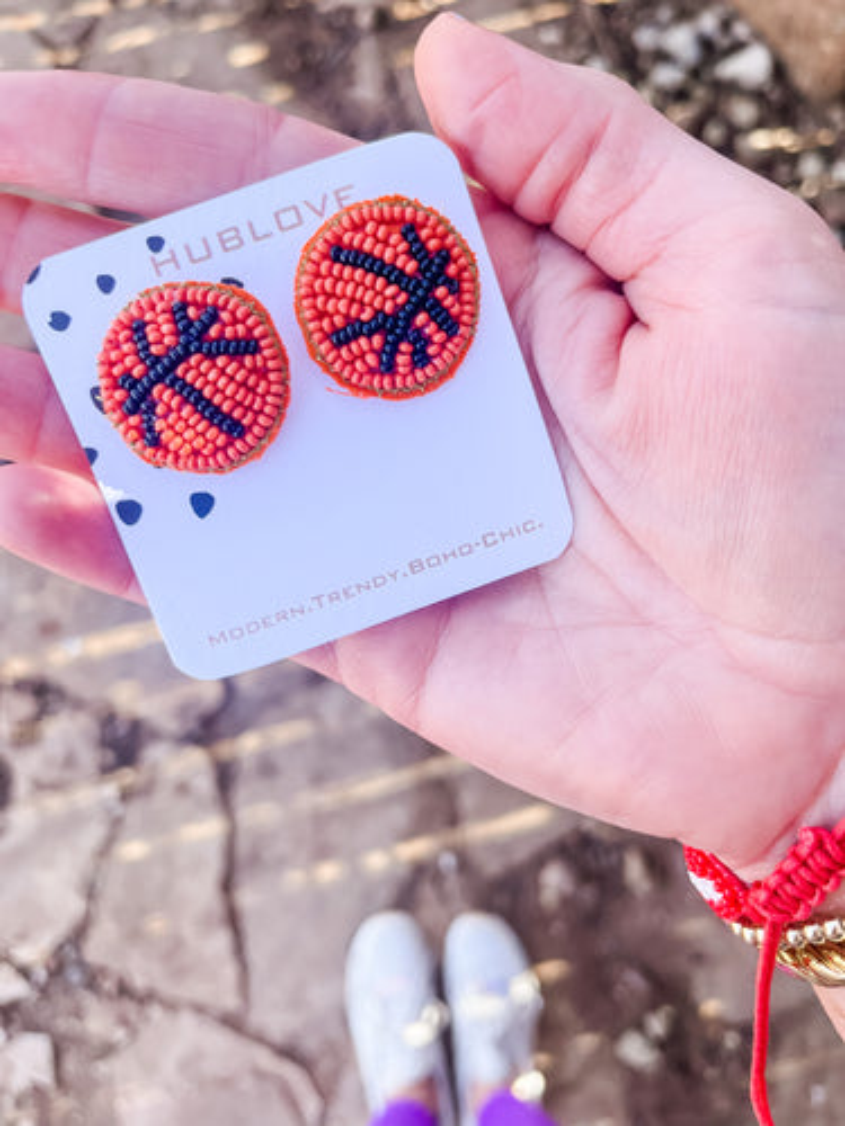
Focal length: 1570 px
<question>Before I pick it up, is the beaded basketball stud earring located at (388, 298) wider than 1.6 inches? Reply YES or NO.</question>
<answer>NO</answer>
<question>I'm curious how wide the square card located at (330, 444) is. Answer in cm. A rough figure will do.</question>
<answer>6 centimetres wide.</answer>
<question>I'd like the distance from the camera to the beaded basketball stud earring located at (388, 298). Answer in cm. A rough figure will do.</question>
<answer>Roughly 21 centimetres from the viewpoint.</answer>
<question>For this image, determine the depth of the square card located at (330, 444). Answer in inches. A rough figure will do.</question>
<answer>It's 9 inches away.</answer>
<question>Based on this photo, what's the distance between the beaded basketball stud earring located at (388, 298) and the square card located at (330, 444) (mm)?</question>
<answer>It comes to 23 millimetres.</answer>
